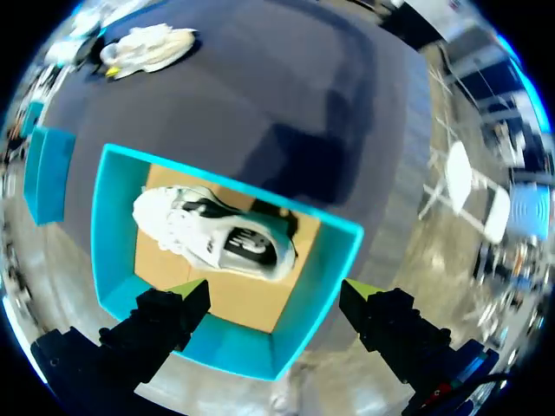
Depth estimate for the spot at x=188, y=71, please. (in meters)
0.282 meters
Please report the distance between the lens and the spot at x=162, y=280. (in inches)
12.9 inches
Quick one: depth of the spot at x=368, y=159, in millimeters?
323 millimeters
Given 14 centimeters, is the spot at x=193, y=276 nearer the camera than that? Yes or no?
no
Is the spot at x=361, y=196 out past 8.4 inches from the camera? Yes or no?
yes
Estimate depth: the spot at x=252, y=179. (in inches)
12.5 inches
